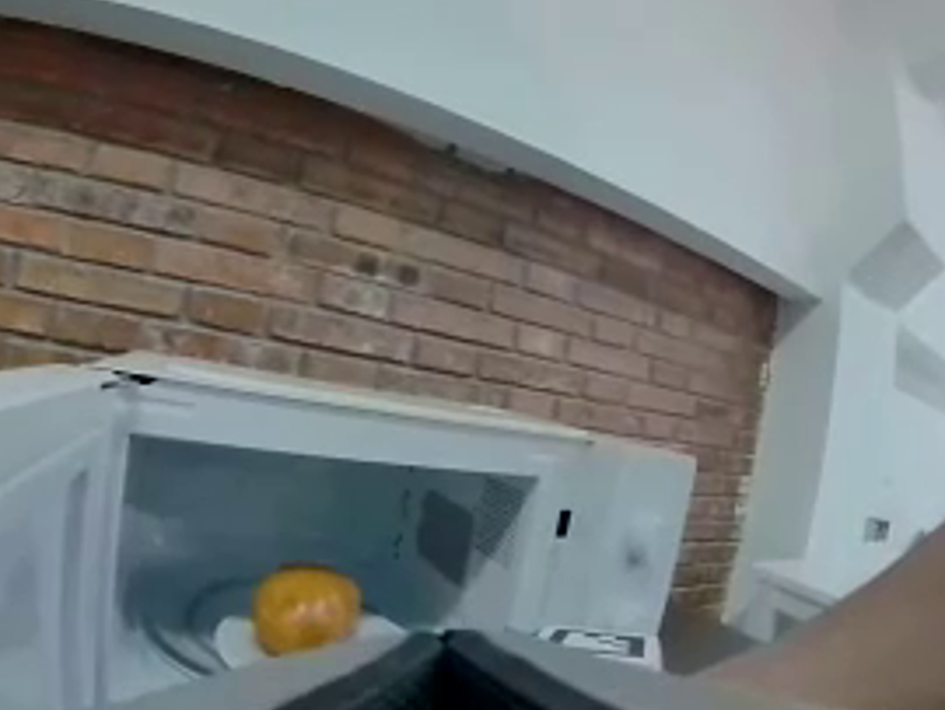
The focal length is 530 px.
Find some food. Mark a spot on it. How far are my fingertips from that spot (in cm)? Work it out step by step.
Where the fingertips would meet: pixel (483, 627), depth ≈ 11.0 cm
Food: pixel (302, 613), depth ≈ 34.4 cm
Forward = object depth - fingertip depth = 34.4 - 11.0 = 23.4 cm
Right of the fingertips ≈ -10.9 cm
Down from the fingertips ≈ 10.7 cm
Straight-line distance = sqrt(forward^2 + right^2 + down^2) = sqrt(23.4^2 + (-10.9)^2 + 10.7^2) = 27.9 cm
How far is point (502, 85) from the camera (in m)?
0.746
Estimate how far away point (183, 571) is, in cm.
49.1
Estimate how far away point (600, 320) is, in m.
1.018
